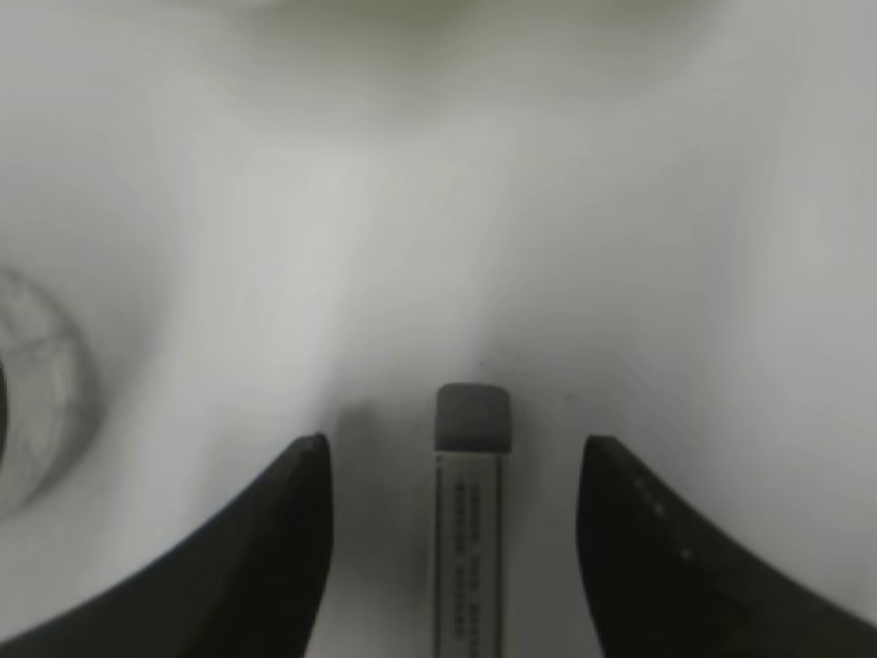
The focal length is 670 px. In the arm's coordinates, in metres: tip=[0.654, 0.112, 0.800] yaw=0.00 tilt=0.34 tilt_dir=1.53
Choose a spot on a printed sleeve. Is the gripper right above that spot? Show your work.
Printed sleeve: at (472, 529)
Where the gripper would land: (451, 486)
Gap right in the picture ≈ 0.004 m
Gap up in the picture ≈ -0.008 m
Picture right, in the arm's axes = (cos(yaw), sin(yaw)) = (cos(0.00), sin(0.00)) = (1.000, 0.000)
Picture up, in the arm's axes = (-sin(yaw), cos(yaw)) = (0.000, 1.000)
Move = gap right * picture right + gap up * picture up = 0.004 * (1.000, 0.000) + (-0.008) * (0.000, 1.000) = (0.004, -0.008) m
Target = tip + move = (0.654, 0.112) + (0.004, -0.008) = (0.658, 0.104) m
Distance to move = sqrt(0.004^2 + (-0.008)^2) = 0.009 m
Lined up (within 0.02 m)? 0.009 < 0.02, so yes
